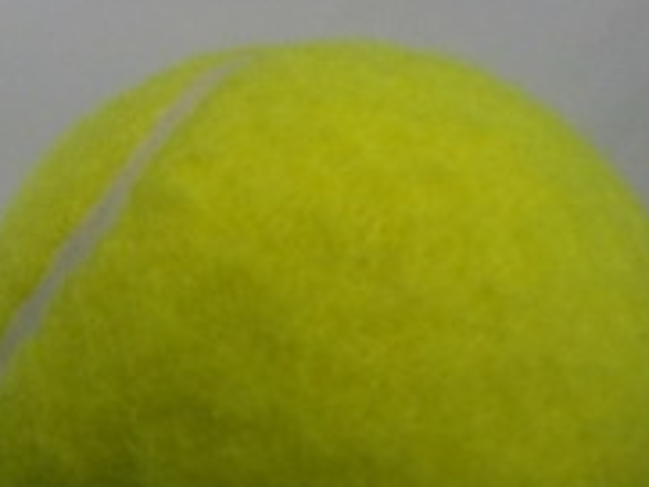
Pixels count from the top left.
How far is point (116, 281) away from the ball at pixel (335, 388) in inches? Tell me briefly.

Best guess: 0.7 in.

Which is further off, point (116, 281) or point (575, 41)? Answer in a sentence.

The farther one is point (575, 41).

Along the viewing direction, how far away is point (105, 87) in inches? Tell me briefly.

Approximately 9.0 in.

